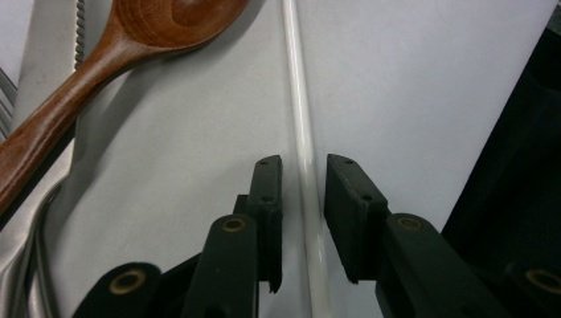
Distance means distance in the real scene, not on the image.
Distance of point (492, 247) relative to point (394, 183)? No need to be exact. Write numbers in words.
Answer:
eight centimetres
How far does point (122, 192) lie from the point of view of this shot? No need to be exact. Write numbers in words.
Answer:
eleven centimetres
Estimate depth: point (412, 233). No need to be exact. Write numbers in words.
Answer:
seven centimetres
Please report the distance between the lens and point (394, 183). No need to be exact. Write numbers in words.
Answer:
twelve centimetres
Estimate the camera's range to point (492, 247). No need to be exact. Write numbers in words.
Answer:
fifteen centimetres
In this picture, how far from the camera is point (365, 51)? No need to be exact. Write numbers in words.
Answer:
twelve centimetres
How far is point (216, 235) from me, looking through this camera? No need to be exact. Write numbers in words.
Answer:
six centimetres
